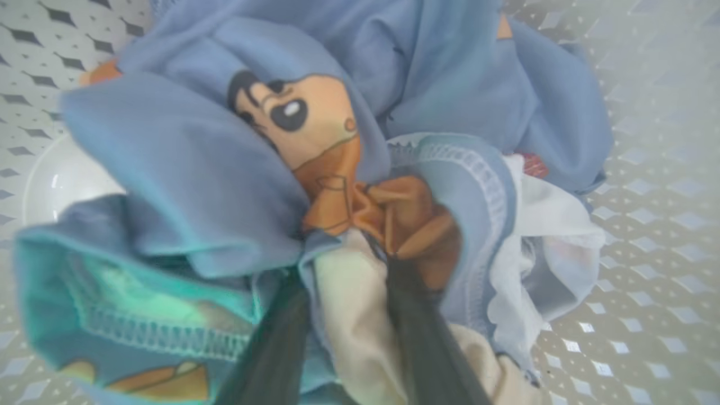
Straight-line distance, pixel x=618, y=293 to pixel x=598, y=117?
1. 164 mm
2. 101 mm
Answer: 2. 101 mm
Find the depth of pixel x=660, y=80.
1. 1065 mm
2. 143 mm
3. 545 mm
4. 279 mm
Answer: 2. 143 mm
Checking: how far is pixel x=598, y=117 from my camera right now?
1. 134 mm
2. 69 mm
Answer: 1. 134 mm
What's the straight distance from pixel x=660, y=80 over to pixel x=666, y=280?
1. 114 mm
2. 238 mm
Answer: 1. 114 mm
